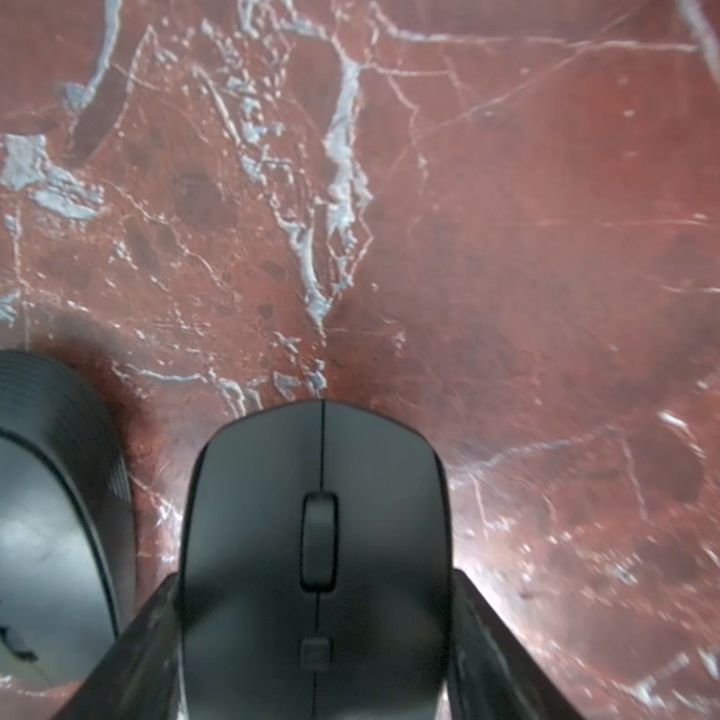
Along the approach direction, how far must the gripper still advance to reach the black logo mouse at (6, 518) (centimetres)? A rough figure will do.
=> 1 cm.
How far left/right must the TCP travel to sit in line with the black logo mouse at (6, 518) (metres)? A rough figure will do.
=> 0.08 m to the left.
